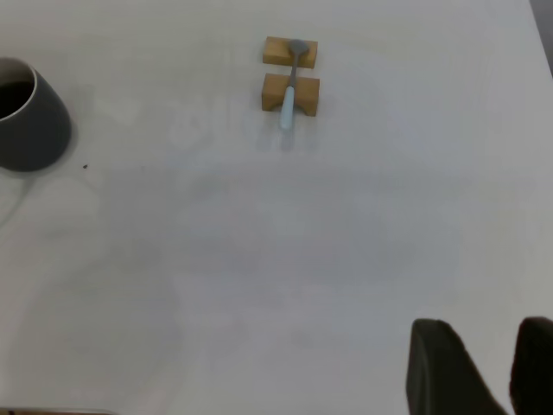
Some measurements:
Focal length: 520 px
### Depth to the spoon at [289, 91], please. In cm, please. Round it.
Approximately 57 cm.

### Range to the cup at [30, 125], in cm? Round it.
The depth is 51 cm.

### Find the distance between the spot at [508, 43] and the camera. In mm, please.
Approximately 644 mm.

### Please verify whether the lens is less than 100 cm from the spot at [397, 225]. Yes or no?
yes

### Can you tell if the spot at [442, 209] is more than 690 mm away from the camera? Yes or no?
no

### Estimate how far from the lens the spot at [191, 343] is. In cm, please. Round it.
The camera is 46 cm from the spot at [191, 343].

